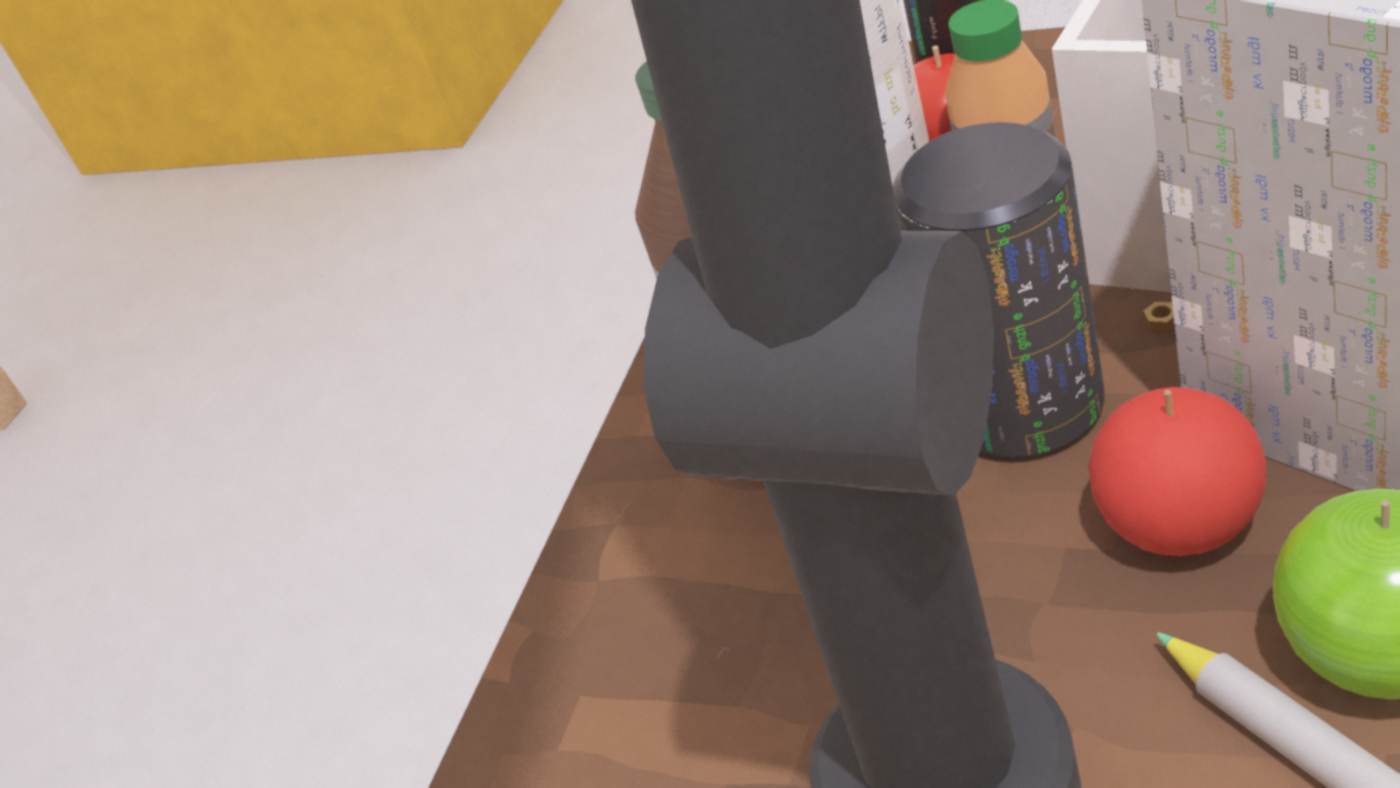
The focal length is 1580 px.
Query: The can near [1025, 272] to the nut near [1160, 317], how far in m? Just the number.
Result: 0.131
Query: What is the distance between the camera and the nut near [1160, 317] in m? Just the number.
Result: 0.676
Query: how far away is the surface at [617, 134] from the camera in this shot
Use m. Just the number.
Result: 2.234
Query: Say the depth of the can near [1025, 272]. Use m. Just the number.
Result: 0.573
Query: Depth to the surface at [459, 213], please. Use m. Just the number.
Result: 2.187
Query: Verify: the surface at [627, 217] has smaller depth from the camera than the surface at [1237, 414].
Result: no
